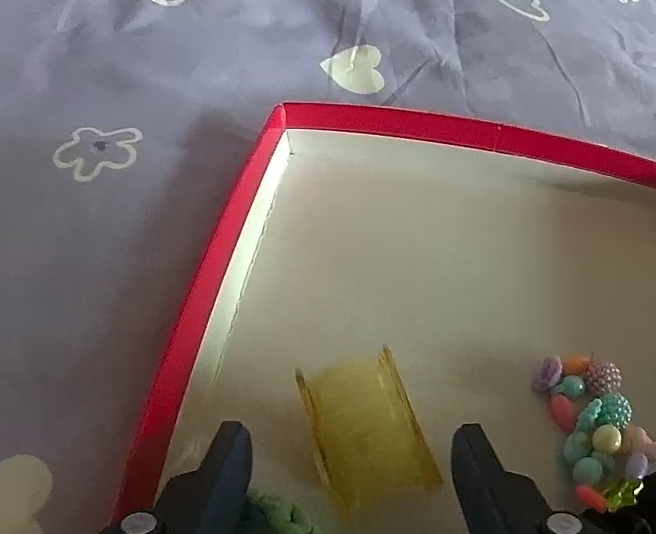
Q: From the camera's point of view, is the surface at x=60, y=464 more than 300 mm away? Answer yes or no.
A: No.
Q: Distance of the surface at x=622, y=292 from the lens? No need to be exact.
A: 16 cm.
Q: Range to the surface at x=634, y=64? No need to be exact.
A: 26 cm.
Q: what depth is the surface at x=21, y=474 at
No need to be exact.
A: 11 cm.
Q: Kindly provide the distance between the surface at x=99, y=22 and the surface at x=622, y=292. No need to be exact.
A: 33 cm.
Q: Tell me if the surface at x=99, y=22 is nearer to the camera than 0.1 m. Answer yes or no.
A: No.
